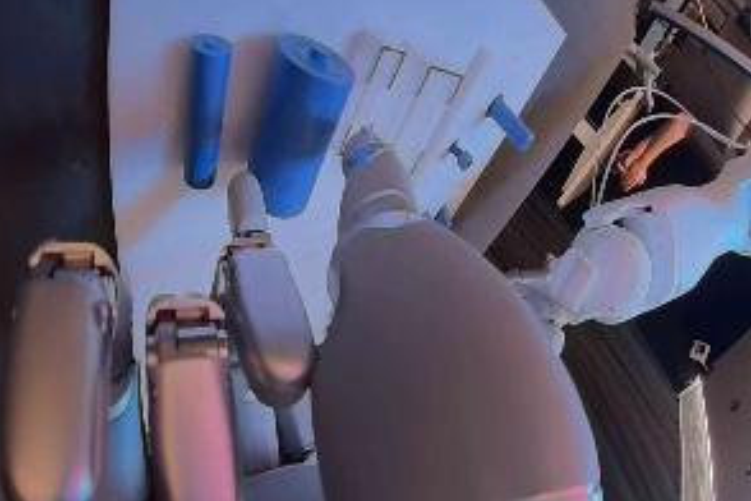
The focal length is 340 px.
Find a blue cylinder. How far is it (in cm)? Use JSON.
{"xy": [310, 83], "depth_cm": 11.8}
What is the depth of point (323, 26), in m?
0.136
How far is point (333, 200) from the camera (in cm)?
23.1
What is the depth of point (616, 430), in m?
1.367
